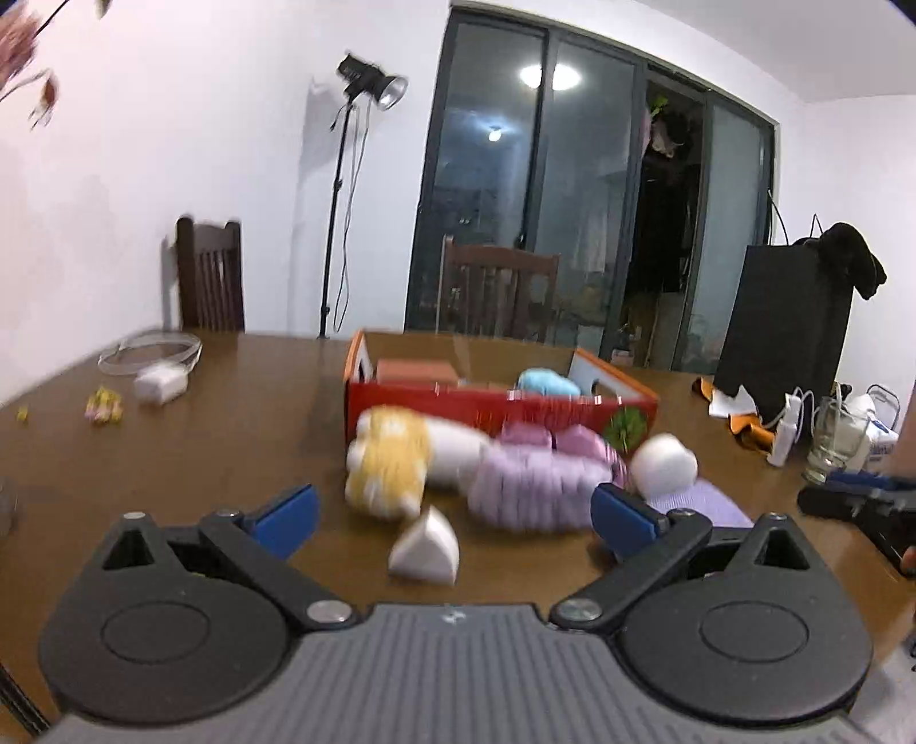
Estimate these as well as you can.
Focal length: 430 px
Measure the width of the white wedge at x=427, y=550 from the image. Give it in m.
roughly 0.039 m
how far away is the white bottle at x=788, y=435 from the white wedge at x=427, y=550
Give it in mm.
roughly 505 mm
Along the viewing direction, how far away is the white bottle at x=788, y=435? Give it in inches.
roughly 17.5 in
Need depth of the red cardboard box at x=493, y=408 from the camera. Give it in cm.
roughly 39.8 cm
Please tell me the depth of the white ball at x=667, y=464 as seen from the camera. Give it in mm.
roughly 339 mm
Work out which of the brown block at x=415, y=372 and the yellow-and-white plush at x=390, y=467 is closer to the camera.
the yellow-and-white plush
